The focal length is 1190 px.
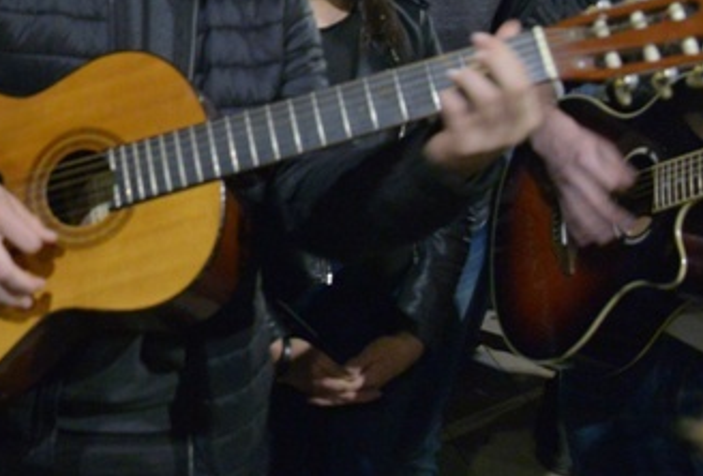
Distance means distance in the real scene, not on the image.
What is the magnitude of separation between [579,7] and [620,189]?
424 mm

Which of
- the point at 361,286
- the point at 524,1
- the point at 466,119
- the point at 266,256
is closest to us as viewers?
the point at 466,119

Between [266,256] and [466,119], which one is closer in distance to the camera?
[466,119]

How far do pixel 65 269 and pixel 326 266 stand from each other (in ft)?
3.46

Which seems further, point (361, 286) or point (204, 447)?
point (361, 286)

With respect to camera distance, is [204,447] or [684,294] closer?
[204,447]

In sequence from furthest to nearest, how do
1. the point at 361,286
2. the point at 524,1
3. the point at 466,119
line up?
the point at 524,1, the point at 361,286, the point at 466,119

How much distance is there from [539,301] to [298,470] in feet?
2.54

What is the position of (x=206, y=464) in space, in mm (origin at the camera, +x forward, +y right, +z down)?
(1971, -238, 370)

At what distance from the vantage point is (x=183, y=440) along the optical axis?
1.96 metres

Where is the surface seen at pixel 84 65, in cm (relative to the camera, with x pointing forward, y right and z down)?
(188, -43, -28)

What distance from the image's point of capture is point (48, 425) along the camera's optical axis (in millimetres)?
1916

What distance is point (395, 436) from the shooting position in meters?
3.06

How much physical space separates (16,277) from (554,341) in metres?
1.33

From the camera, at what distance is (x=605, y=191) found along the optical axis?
2488 mm

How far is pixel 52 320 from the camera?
181 cm

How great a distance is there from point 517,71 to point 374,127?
246 mm

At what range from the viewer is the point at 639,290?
8.11ft

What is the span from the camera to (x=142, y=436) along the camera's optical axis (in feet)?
6.34

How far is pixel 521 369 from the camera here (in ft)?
18.3

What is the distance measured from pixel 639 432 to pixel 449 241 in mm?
627

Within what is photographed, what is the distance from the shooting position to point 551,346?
105 inches

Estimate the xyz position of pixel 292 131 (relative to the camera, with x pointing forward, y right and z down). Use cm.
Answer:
(182, -9, -16)
